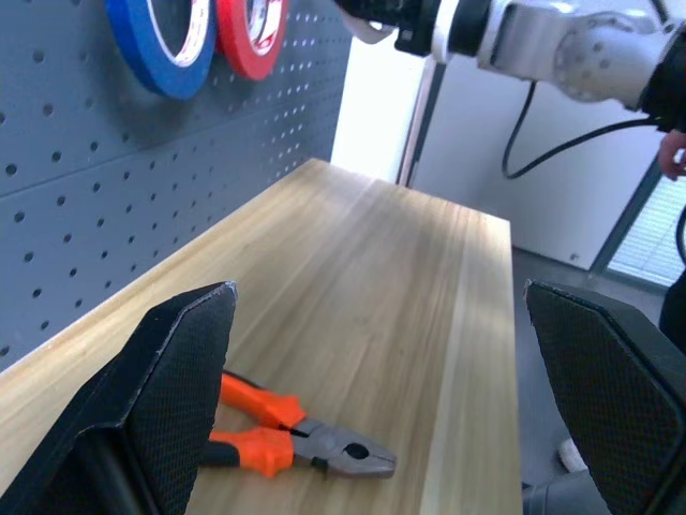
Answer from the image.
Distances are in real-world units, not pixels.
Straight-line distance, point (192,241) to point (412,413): 9.3 in.
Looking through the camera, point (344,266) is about 15.6 in away.
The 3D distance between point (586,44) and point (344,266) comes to 9.8 in.
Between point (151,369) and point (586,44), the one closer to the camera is point (151,369).
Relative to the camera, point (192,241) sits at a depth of 14.7 in.
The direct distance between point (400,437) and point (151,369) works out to 8.7 in.
